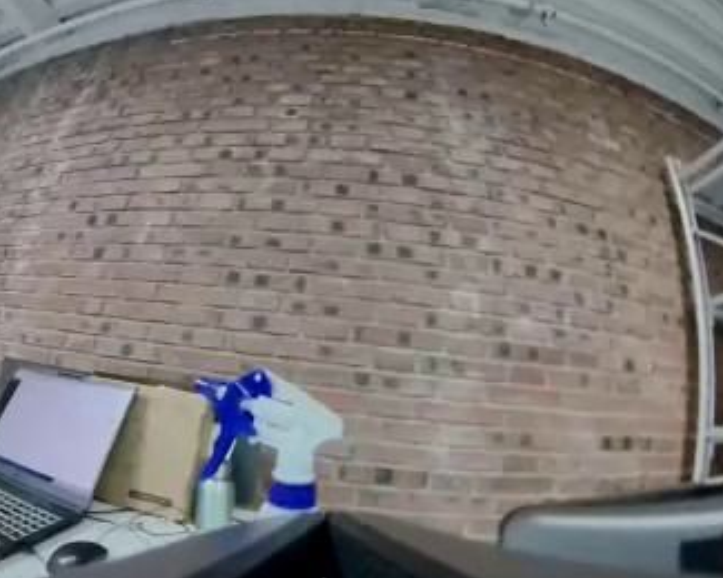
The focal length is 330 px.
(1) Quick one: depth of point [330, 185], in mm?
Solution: 932mm
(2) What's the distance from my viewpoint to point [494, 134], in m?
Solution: 1.05m
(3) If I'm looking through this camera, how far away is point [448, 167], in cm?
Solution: 99cm
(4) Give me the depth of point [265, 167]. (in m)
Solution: 0.93m
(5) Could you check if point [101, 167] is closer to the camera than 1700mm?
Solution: Yes
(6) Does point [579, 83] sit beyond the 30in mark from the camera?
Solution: Yes
